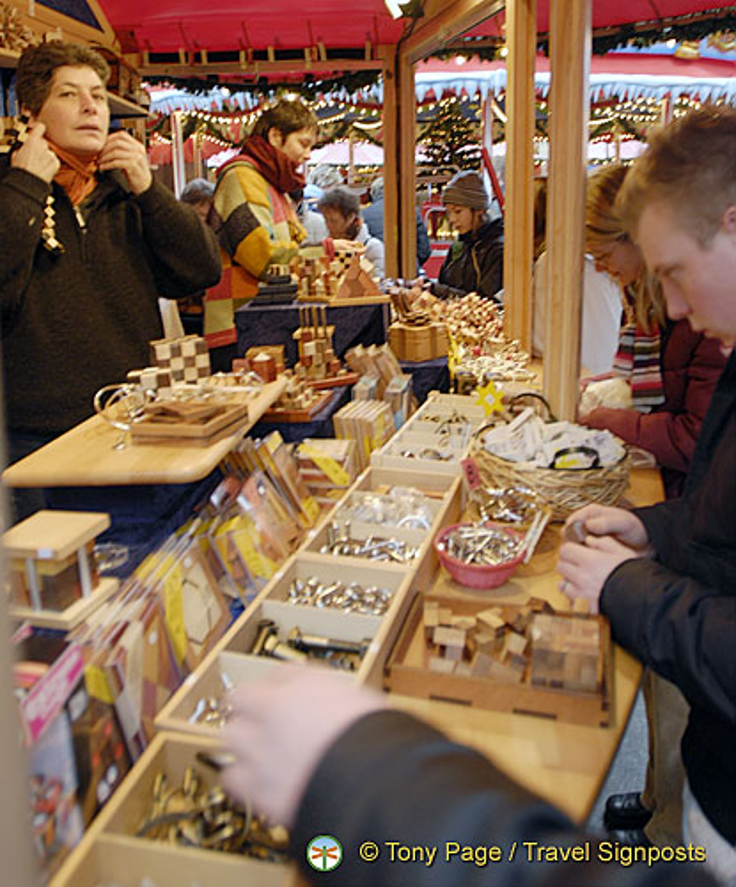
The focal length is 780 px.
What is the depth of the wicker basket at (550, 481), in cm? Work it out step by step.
Edges: (469, 458), (629, 479)
True span ≈ 39.3 cm
Span in the image = sqrt((629 - 469)^2 + (479 - 458)^2) = 161 px
Distance = focal length * true span / span in the image = 780 * 39.3 / 161 = 190.4 cm
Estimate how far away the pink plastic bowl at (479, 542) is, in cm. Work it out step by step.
Edges: (435, 551), (525, 551)
True span ≈ 19.1 cm
Span in the image = 525 - 435 = 90 px
Distance = focal length * true span / span in the image = 780 * 19.1 / 90 = 165.5 cm
